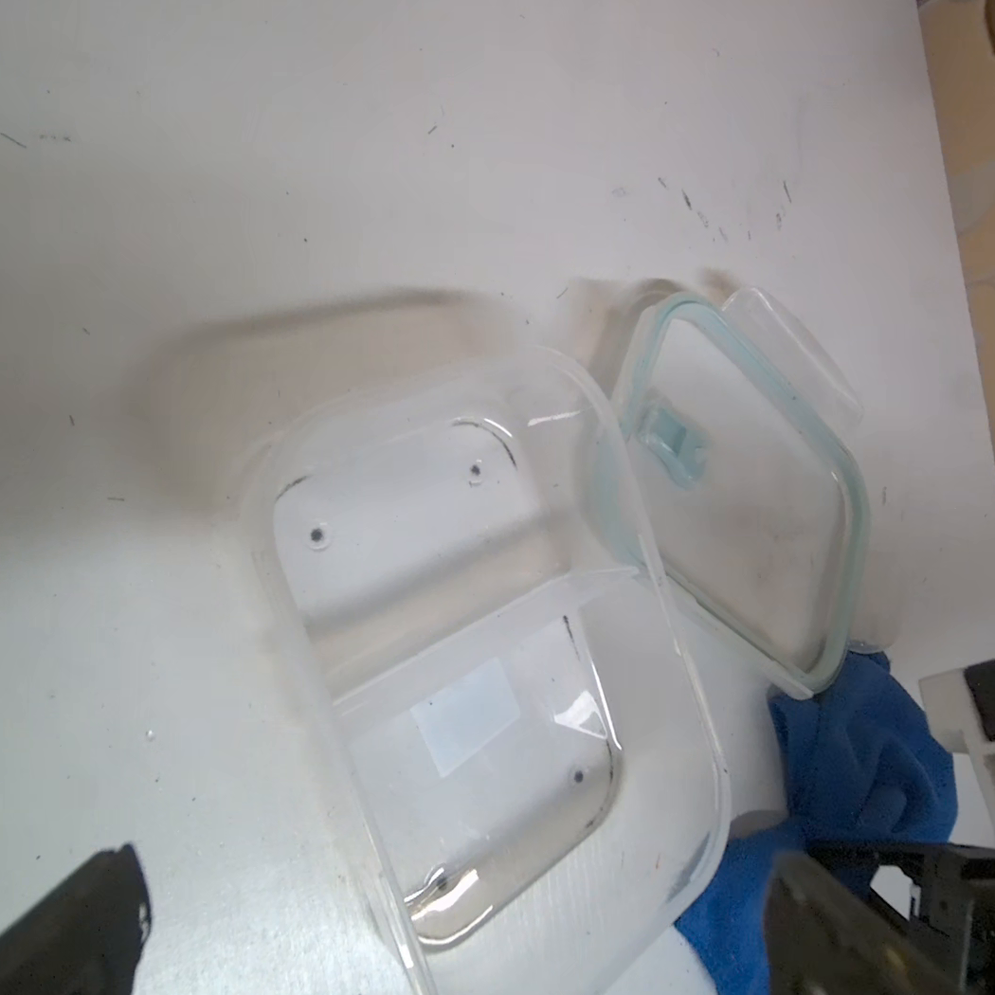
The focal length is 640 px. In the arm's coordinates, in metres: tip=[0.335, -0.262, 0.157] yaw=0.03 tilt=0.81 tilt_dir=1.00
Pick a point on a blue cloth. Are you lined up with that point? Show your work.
Blue cloth: pixel (867, 771)
Spot straight below the gripper: (240, 754)
Error right in the picture ≈ 0.324 m
Error up in the picture ≈ -0.030 m
Picture right, in the arm's axes = (cos(yaw), sin(yaw)) = (cos(0.03), sin(0.03)) = (1.000, 0.030)
Picture up, in the arm's axes = (-sin(yaw), cos(yaw)) = (-0.030, 1.000)
Move = error right × picture right + error up × picture up = 0.324 × (1.000, 0.030) + (-0.030) × (-0.030, 1.000) = (0.325, -0.020) m
Goal = tip + move = (0.335, -0.262) + (0.325, -0.020) = (0.660, -0.282) m
Distance to move = √(0.325² + (-0.020)²) = 0.326 m
Lined up (within 0.02 m)? 0.326 ≥ 0.02, so no
